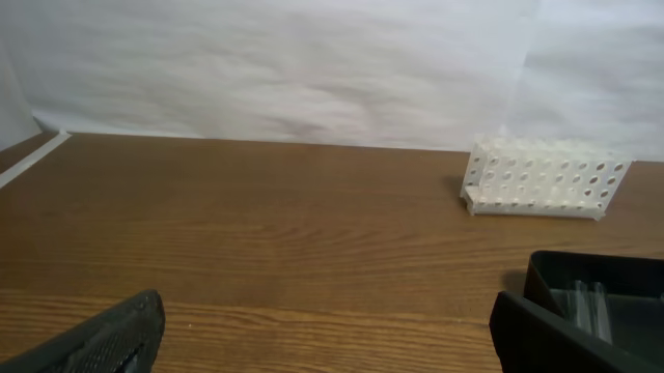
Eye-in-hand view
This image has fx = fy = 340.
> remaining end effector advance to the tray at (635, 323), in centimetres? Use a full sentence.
The tray at (635, 323) lies ahead of the gripper tips, along the gripper axis, by 16.4 cm.
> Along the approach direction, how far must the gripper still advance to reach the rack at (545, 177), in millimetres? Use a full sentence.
To be level with the rack at (545, 177), the gripper must still advance 342 mm.
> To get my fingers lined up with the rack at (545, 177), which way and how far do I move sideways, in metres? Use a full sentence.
The lateral move that lines the hand up with the rack at (545, 177) is 0.266 m to the right.
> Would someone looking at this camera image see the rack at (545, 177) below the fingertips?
No.
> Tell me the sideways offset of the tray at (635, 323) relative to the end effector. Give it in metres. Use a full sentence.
The horizontal offset in the image from the tool tip to the tray at (635, 323) is 0.274 m to the right.
